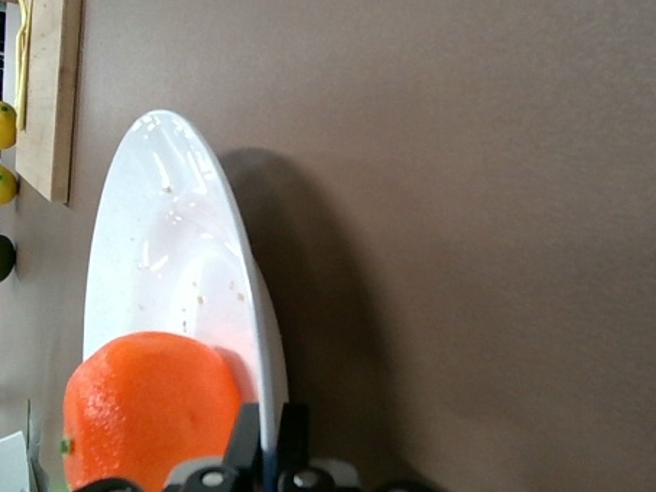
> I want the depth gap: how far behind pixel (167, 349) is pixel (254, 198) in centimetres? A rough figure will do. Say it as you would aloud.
Three centimetres.
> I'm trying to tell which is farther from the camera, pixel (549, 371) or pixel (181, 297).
Pixel (181, 297).
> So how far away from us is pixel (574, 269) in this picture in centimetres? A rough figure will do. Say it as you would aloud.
Eleven centimetres.
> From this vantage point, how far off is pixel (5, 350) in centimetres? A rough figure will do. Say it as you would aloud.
One hundred two centimetres.
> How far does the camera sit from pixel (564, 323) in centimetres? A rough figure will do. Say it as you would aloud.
Twelve centimetres.
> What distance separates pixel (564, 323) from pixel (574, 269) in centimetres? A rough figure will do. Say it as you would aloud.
One centimetre.
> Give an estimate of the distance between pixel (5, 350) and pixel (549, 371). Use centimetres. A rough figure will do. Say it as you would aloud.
One hundred twelve centimetres.
